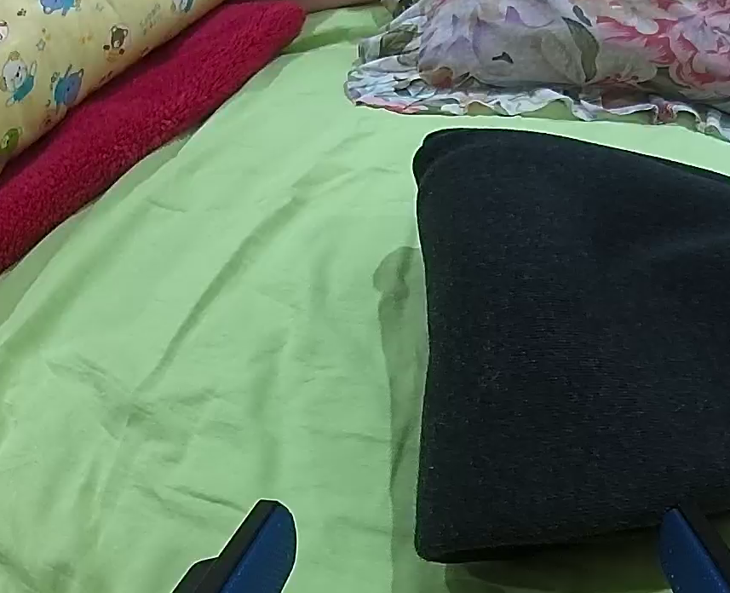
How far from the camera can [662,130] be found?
0.34m

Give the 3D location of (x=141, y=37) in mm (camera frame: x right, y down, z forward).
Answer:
(-204, -226, 391)

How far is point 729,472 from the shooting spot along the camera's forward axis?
0.11m

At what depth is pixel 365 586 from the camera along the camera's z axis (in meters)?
0.14

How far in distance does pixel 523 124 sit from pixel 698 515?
319 millimetres

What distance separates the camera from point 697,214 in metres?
0.17

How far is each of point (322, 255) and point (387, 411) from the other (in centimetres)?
9.9

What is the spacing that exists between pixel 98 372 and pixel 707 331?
0.24 metres

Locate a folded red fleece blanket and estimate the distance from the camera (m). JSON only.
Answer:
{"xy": [88, 175], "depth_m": 0.334}

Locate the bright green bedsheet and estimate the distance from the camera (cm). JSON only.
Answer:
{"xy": [146, 388], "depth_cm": 20.5}

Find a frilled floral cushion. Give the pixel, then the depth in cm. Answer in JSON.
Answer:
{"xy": [614, 12], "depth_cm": 33.8}

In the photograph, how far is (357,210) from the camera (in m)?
0.28

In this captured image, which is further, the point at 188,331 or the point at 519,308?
the point at 188,331

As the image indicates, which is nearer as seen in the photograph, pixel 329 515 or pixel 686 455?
pixel 686 455

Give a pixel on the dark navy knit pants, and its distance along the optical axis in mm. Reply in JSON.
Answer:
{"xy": [659, 337], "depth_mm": 134}

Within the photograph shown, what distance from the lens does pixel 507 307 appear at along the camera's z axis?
14.1 centimetres

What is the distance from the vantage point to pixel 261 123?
39.3 cm

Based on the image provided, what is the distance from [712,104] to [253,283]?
1.236ft

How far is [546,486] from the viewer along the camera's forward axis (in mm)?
115

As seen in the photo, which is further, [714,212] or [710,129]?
[710,129]

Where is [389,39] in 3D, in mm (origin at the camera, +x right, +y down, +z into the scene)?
(12, -233, 438)
